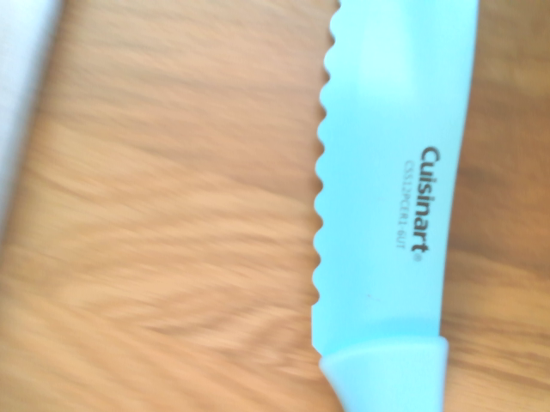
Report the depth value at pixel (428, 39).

Looking through the camera, pixel (428, 39) is about 149 mm away.

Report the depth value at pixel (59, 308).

Looking through the camera, pixel (59, 308) is about 164 mm away.

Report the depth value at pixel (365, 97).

Looking through the camera, pixel (365, 97) is about 150 mm away.

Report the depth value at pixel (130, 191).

Looking through the camera, pixel (130, 191) is about 163 mm away.

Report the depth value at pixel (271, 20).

Looking through the camera, pixel (271, 20) is about 160 mm away.

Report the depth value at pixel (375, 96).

Looking through the camera, pixel (375, 96) is about 149 mm away.

